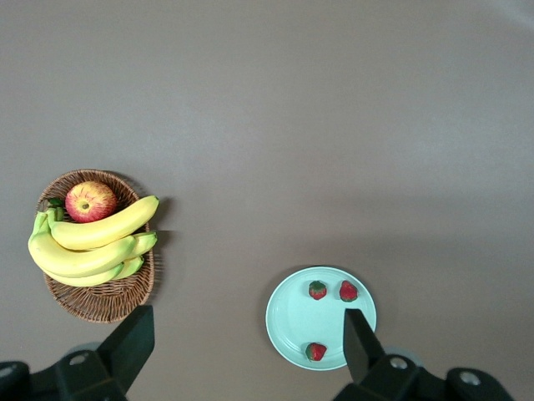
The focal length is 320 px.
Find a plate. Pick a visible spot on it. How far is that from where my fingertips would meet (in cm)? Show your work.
Where the fingertips would meet: pixel (249, 326), depth ≈ 16.4 cm
Plate: pixel (299, 321), depth ≈ 60.5 cm
Forward = object depth − fingertip depth = 60.5 − 16.4 = 44.1 cm
Right of the fingertips ≈ 6.6 cm
Down from the fingertips ≈ 15.7 cm
Distance = √(forward² + right² + down²) = √(44.1² + 6.6² + 15.7²) = 47.3 cm
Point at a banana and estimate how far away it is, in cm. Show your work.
Position in the image: (73, 236)
Edges: (54, 238), (152, 215)
Span in pixels = √((152 − 54)² + (238 − 215)²) = 101 px
Physical span ≈ 16.0 cm
Depth = focal length × physical span ÷ span in pixels = 320 × 16.0 ÷ 101 = 50.7 cm
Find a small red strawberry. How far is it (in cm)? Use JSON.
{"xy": [347, 291], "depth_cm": 57.6}
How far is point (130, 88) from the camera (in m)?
0.57
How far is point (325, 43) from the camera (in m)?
0.55
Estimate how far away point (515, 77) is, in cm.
54.8
